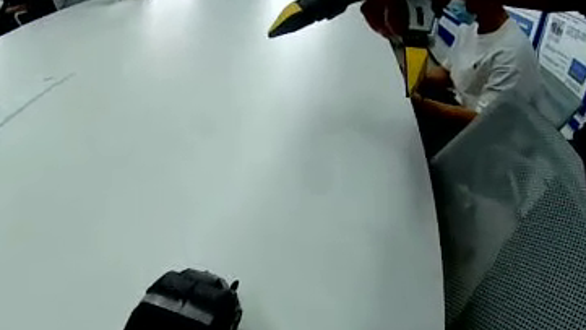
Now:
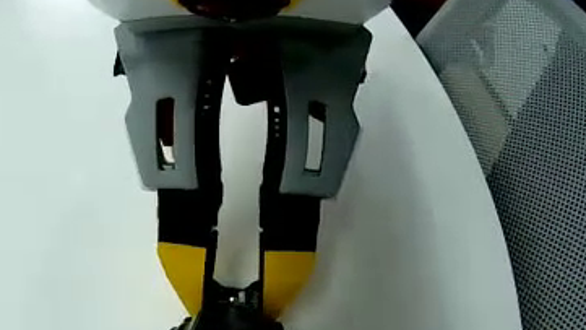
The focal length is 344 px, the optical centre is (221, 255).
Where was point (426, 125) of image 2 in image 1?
[409, 231]
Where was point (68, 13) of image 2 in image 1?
[168, 67]
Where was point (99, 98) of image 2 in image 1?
[174, 146]
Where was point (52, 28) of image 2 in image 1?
[152, 75]
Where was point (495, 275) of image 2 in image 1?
out of view
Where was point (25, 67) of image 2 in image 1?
[123, 99]
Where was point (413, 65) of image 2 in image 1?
[419, 184]
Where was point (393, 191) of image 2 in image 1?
[363, 269]
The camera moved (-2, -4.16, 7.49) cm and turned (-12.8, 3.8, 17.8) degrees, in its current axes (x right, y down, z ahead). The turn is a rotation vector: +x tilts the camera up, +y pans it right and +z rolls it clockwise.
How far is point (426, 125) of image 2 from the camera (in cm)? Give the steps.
Same point in image 1: (409, 231)
Lens distortion: too large to triangulate
Estimated depth ≈ 22.0 cm
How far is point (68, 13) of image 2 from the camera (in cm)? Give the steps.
Same point in image 1: (168, 67)
Lens distortion: too large to triangulate
Estimated depth ≈ 35.3 cm
